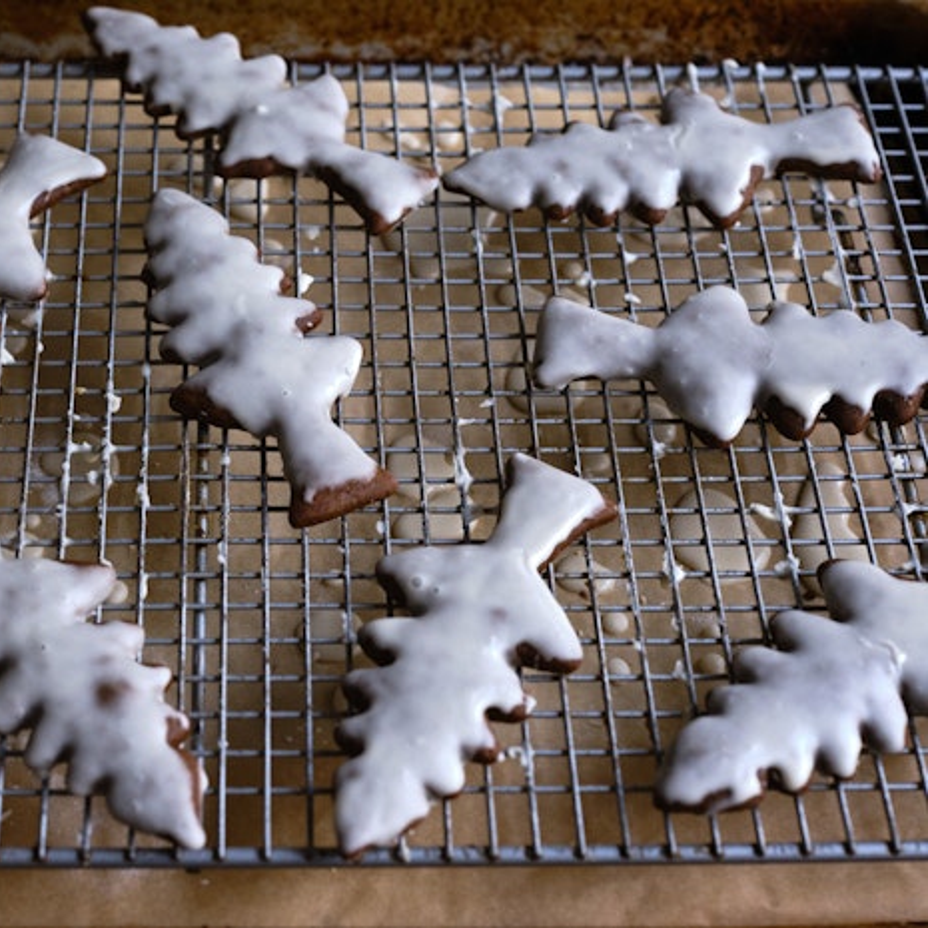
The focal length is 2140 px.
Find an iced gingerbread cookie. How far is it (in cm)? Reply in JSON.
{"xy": [667, 160], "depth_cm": 55.8}
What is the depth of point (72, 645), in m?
0.48
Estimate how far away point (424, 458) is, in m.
0.54
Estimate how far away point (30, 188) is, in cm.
55.2
